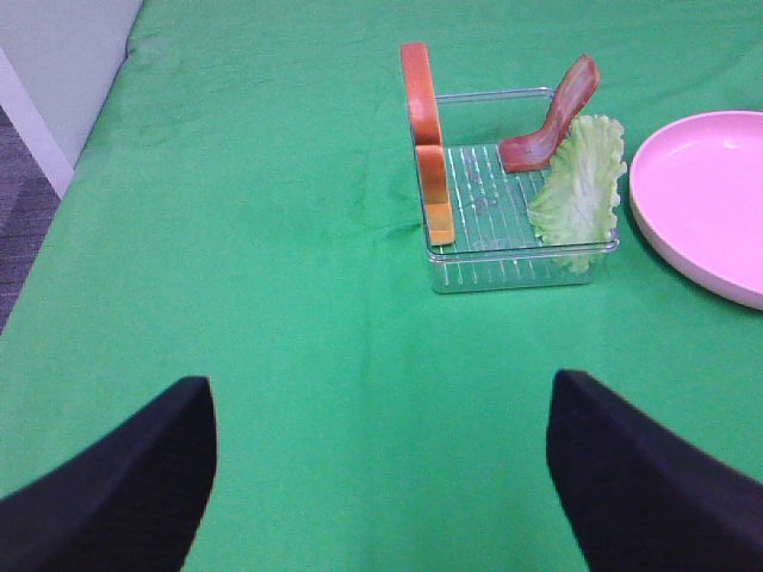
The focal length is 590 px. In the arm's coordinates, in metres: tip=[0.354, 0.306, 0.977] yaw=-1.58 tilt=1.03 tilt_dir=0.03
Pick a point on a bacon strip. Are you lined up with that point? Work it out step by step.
Bacon strip: at (551, 119)
Spot straight below the gripper: below the image
Error right in the image ≈ 0.142 m
Error up in the image ≈ 0.365 m
Image right, in the arm's axes = (cos(yaw), sin(yaw)) = (cos(-1.58), sin(-1.58)) = (-0.009, -1.000)
Image up, in the arm's axes = (-sin(yaw), cos(yaw)) = (1.000, -0.009)
Move = error right × image right + error up × image up = 0.142 × (-0.009, -1.000) + 0.365 × (1.000, -0.009) = (0.364, -0.145) m
New position = tip + move = (0.354, 0.306) + (0.364, -0.145) = (0.718, 0.161) m
Length of the move = √(0.364² + (-0.145)²) = 0.392 m
Lined up (within 0.02 m)? 0.392 ≥ 0.02, so no
